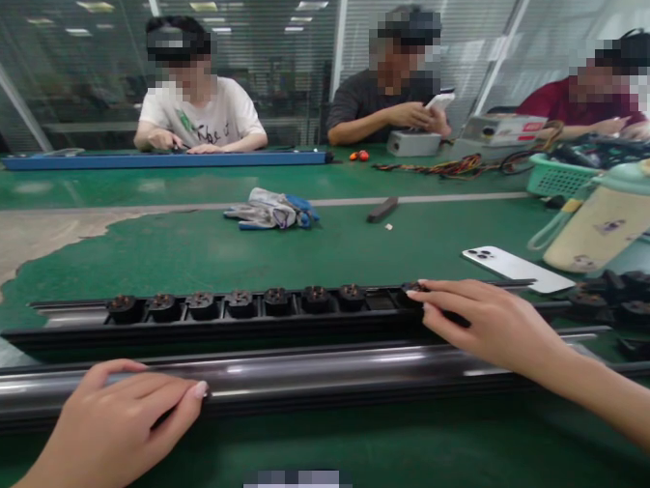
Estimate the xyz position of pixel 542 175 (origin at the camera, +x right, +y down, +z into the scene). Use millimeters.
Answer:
(506, -202, 848)

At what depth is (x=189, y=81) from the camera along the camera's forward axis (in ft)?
3.988

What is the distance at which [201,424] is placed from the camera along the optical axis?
0.720ft

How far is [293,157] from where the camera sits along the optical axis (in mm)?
1130

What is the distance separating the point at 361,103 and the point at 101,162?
42.86 inches

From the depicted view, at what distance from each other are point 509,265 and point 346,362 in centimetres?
36.6

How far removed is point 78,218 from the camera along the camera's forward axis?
2.122 feet

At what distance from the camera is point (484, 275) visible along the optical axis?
0.482 m

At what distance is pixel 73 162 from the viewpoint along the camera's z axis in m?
0.996

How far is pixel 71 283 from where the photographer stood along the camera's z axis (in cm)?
40.4

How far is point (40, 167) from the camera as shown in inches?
38.72

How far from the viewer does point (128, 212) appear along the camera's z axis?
2.274 ft

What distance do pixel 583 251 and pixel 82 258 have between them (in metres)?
0.789

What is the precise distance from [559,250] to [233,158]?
0.990m

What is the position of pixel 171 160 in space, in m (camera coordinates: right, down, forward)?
(-0.535, -0.374, 1.070)

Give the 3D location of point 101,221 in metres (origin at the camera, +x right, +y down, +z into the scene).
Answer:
(-0.501, -0.068, 0.637)

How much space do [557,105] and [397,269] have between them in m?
1.751

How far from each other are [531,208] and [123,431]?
3.053 ft
